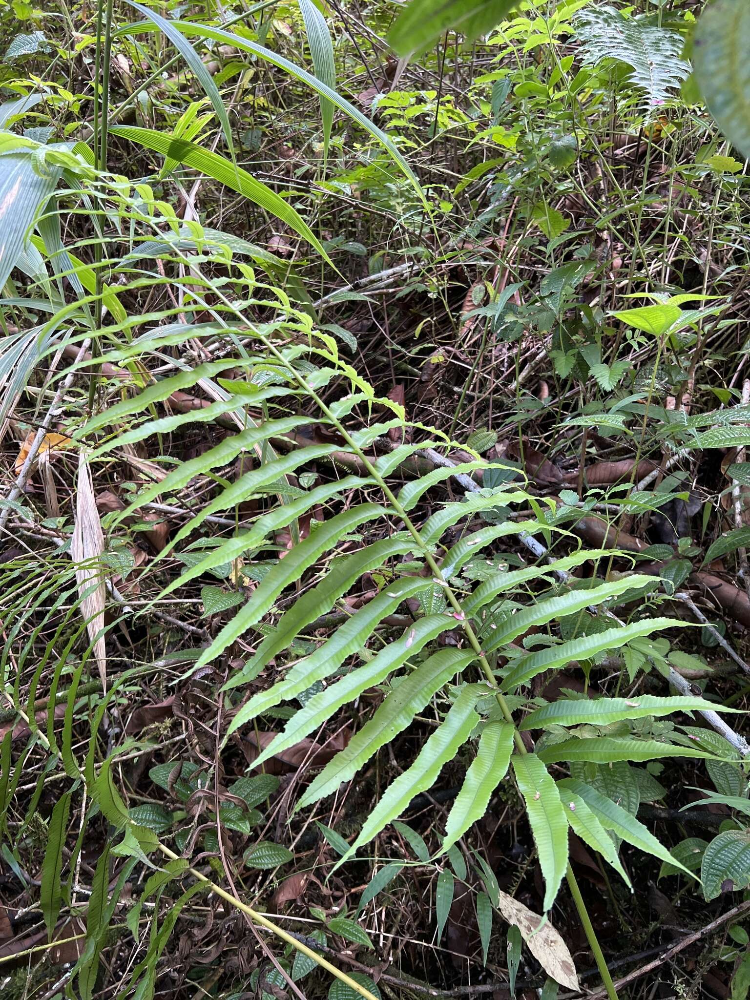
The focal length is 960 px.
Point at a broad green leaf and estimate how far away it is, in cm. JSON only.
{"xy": [299, 75], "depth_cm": 106.1}
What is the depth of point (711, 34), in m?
0.446
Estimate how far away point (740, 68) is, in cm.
44.9
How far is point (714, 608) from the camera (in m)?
1.384
